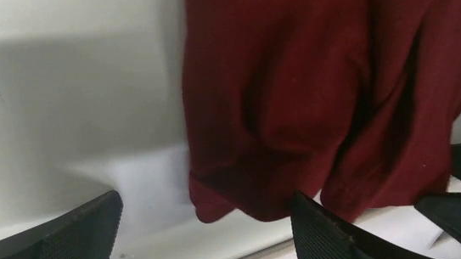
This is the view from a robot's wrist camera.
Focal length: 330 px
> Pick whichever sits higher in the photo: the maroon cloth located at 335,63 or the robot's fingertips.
In the photo, the maroon cloth located at 335,63 appears higher than the robot's fingertips.
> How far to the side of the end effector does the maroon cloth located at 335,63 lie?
Should be 0.06 metres to the right.
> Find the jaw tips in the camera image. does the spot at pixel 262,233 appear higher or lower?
The spot at pixel 262,233 is lower in the camera image.
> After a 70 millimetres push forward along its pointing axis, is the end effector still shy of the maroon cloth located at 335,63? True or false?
false
